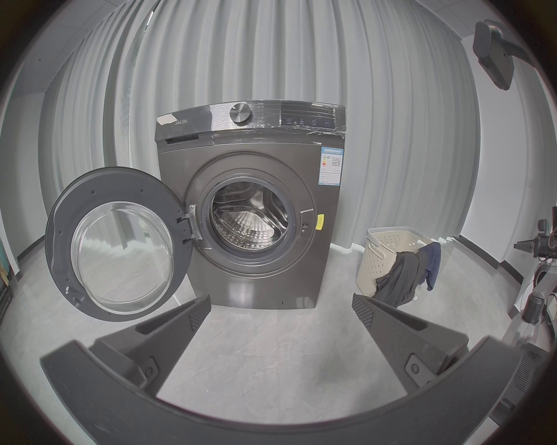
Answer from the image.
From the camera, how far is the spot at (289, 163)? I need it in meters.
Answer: The depth is 0.405 metres.
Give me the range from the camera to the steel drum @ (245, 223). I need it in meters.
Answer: 0.800 metres.
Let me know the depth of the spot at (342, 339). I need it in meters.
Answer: It's roughly 0.519 metres from the lens.
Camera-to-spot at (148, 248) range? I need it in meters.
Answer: 0.352 metres, roughly.
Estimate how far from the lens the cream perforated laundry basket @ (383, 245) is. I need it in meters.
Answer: Depth: 0.581 metres.
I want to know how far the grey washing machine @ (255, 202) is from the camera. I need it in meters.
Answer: I'd say 0.754 metres.
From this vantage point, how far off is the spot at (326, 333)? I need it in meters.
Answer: 0.555 metres from the camera.
